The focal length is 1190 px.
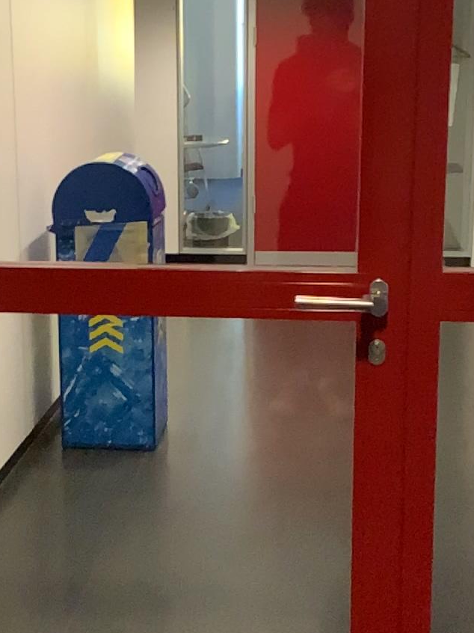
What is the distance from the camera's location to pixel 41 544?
3.66 m

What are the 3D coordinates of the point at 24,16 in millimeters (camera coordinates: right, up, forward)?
(-763, 1075, 4225)

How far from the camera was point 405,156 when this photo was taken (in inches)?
82.9

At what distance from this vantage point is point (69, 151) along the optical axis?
4.92 metres

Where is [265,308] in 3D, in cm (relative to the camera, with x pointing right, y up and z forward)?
(5, 1, 216)

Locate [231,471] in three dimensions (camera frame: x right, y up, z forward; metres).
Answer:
(-0.02, -0.55, 4.28)

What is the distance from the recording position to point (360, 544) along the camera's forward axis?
7.48 feet

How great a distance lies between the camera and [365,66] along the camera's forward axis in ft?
6.95

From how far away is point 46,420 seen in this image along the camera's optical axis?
4678 mm

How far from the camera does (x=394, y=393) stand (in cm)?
221

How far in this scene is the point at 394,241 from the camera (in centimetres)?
215

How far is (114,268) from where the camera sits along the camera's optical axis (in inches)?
89.1
